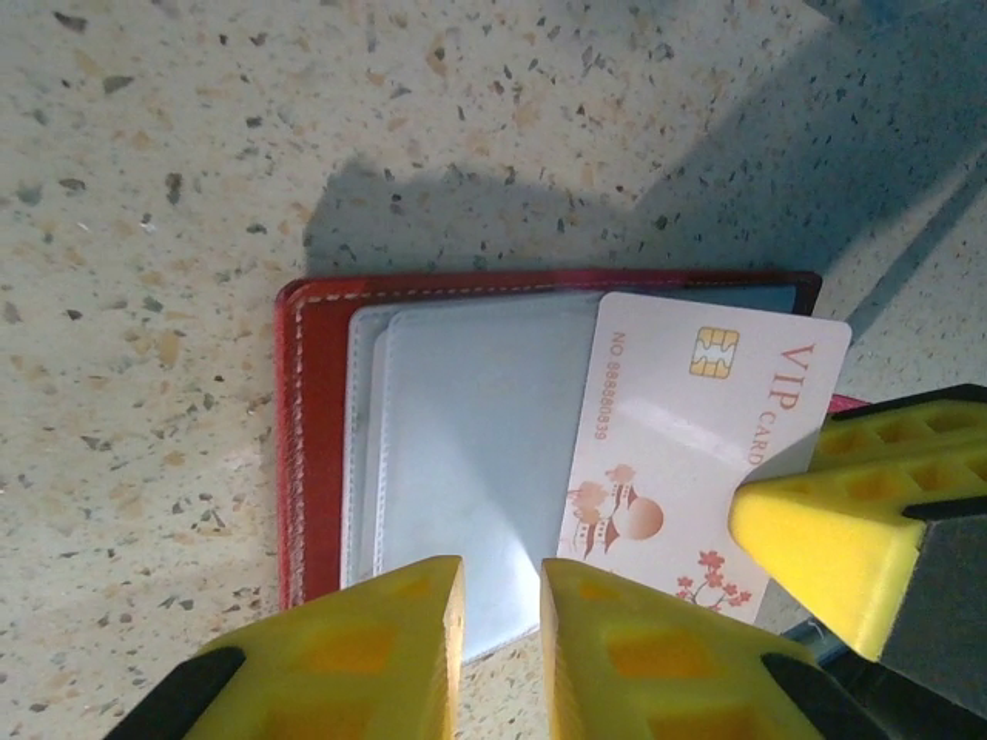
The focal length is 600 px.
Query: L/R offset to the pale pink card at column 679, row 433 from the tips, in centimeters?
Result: Right 4.1 centimeters.
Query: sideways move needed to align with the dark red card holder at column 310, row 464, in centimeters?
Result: Left 3.4 centimeters.
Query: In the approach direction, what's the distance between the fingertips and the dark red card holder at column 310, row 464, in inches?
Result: 0.8 inches.
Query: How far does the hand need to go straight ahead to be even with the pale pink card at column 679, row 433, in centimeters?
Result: 5.2 centimeters.
